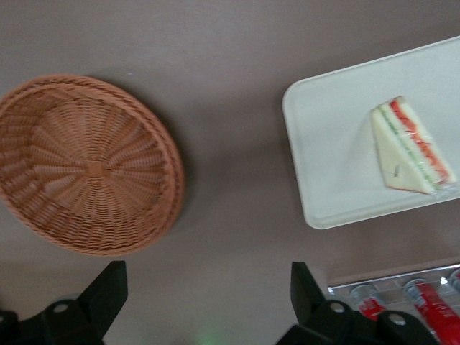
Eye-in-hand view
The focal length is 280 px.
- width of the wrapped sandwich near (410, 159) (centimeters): 9.3
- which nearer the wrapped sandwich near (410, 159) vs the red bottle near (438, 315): wrapped sandwich
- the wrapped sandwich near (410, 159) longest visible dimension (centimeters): 14.6
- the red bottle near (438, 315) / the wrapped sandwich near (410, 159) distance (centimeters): 30.5
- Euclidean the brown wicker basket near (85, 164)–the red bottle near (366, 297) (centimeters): 57.1
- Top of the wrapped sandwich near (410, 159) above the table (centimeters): 10.5
